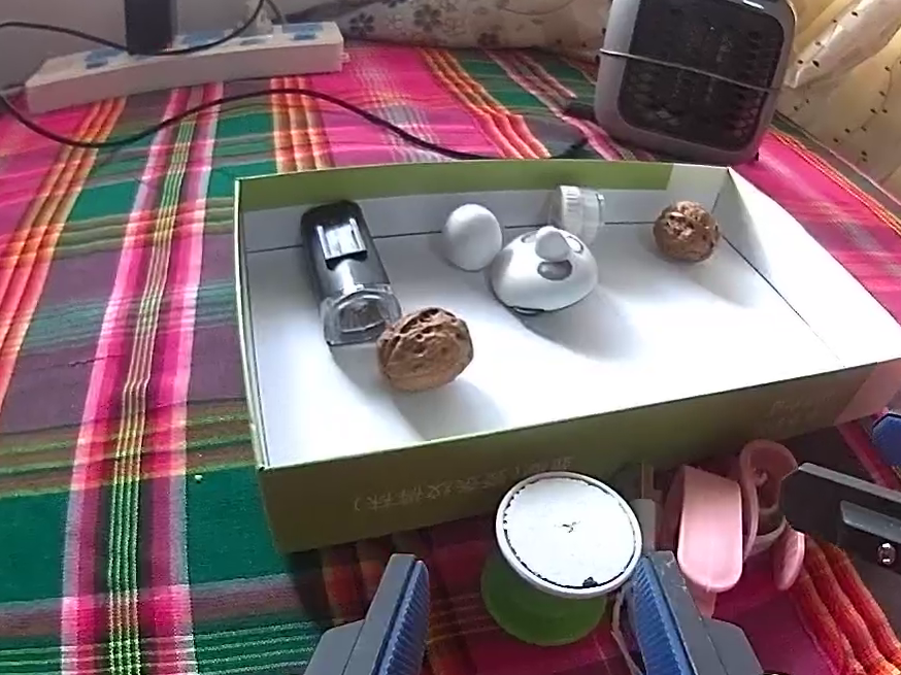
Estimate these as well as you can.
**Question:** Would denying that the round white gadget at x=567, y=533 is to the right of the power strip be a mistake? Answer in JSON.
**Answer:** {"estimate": "yes"}

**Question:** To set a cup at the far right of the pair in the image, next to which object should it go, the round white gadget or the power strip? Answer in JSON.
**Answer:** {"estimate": "the round white gadget"}

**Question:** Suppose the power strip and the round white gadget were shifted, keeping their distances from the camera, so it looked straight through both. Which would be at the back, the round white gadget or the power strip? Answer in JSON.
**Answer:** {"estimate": "the power strip"}

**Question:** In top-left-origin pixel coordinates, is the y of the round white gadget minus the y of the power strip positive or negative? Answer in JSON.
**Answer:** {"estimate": "positive"}

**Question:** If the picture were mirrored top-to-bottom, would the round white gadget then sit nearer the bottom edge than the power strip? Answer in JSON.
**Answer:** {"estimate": "no"}

